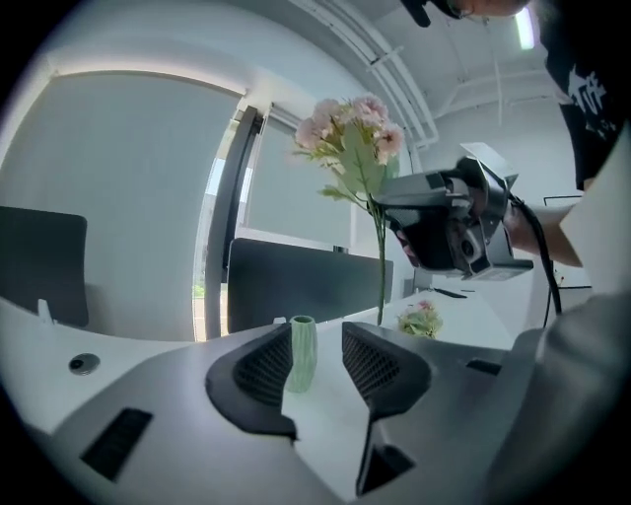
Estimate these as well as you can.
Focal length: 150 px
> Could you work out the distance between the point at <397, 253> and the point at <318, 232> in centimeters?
68.6 centimeters
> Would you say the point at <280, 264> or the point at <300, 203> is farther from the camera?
The point at <300, 203>
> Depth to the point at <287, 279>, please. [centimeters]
38.7 centimeters
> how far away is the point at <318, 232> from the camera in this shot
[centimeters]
79.3 centimeters
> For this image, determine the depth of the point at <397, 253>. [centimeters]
106.3 centimeters
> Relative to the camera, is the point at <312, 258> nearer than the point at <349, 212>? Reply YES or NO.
YES
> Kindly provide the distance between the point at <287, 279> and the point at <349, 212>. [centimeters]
74.1 centimeters
